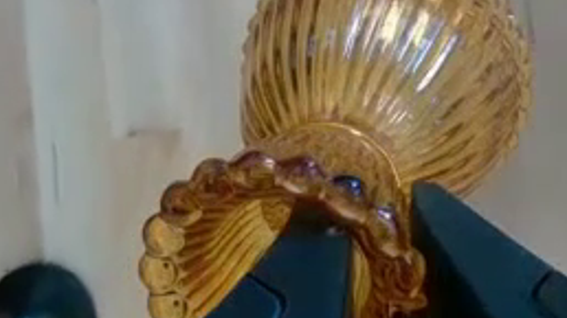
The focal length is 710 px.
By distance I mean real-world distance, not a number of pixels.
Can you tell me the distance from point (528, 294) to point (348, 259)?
2.0cm

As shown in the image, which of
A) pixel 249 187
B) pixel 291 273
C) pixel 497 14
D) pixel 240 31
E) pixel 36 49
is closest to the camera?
pixel 291 273

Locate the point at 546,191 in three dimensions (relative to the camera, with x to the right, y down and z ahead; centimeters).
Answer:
(12.8, 1.6, 34.4)

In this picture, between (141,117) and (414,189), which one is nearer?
(414,189)

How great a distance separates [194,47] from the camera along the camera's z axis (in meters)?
0.391

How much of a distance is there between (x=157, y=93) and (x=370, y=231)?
0.317 metres

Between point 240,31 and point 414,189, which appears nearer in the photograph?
point 414,189

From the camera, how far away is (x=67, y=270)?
0.409 meters

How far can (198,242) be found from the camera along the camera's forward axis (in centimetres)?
11.1

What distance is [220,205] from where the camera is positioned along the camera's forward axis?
4.24 inches

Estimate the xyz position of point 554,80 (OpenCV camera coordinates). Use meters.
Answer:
(0.133, -0.039, 0.343)

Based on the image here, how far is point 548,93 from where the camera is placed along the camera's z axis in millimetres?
343

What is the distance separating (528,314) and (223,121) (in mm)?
325

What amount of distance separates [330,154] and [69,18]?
33.7 cm

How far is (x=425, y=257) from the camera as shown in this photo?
0.091m

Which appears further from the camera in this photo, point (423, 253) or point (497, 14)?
point (497, 14)

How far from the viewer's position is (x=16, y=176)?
1.373 ft

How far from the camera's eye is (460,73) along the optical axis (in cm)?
13.2

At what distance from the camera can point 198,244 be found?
112 millimetres

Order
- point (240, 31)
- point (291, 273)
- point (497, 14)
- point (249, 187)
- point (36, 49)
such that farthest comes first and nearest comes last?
point (36, 49)
point (240, 31)
point (497, 14)
point (249, 187)
point (291, 273)

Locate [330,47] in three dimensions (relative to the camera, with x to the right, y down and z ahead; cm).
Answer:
(0.9, -2.1, 13.0)

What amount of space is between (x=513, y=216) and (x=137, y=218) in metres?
0.199
